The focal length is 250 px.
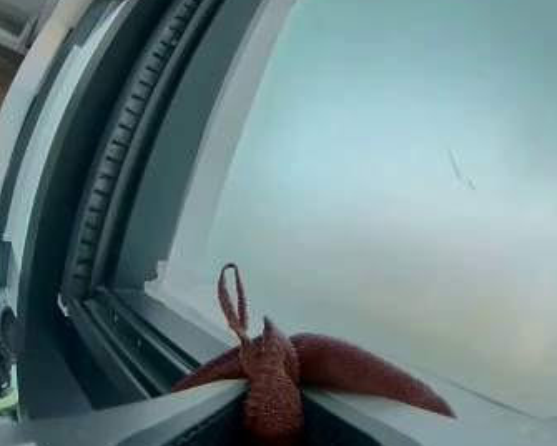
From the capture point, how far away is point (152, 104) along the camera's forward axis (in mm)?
205

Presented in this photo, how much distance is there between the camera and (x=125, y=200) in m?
0.202

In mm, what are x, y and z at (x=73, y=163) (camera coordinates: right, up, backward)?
(-181, 58, -189)

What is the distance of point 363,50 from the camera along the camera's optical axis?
189mm

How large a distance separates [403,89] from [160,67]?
0.667 ft

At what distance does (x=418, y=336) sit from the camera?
122mm

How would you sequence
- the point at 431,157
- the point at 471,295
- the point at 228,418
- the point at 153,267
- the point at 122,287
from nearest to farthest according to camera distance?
the point at 228,418 → the point at 471,295 → the point at 431,157 → the point at 122,287 → the point at 153,267

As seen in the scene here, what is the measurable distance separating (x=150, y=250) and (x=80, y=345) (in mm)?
114

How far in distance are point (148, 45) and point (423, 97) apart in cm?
23.8

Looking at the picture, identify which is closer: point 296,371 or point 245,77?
point 296,371

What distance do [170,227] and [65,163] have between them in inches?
4.49

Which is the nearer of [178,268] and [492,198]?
[492,198]

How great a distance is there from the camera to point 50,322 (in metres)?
0.182

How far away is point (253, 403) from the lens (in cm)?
8.0

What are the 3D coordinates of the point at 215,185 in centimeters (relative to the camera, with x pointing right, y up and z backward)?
(-5.8, 3.5, -23.0)

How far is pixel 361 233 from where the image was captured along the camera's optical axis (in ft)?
0.507

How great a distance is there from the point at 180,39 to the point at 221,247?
203 millimetres

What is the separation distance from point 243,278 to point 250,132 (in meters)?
0.131

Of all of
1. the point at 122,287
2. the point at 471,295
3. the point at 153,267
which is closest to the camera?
the point at 471,295

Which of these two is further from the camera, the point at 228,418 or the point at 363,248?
the point at 363,248

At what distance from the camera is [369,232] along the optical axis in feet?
0.500

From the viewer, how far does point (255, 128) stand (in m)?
0.224

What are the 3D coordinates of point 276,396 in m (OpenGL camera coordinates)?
(-0.001, -0.065, -0.081)
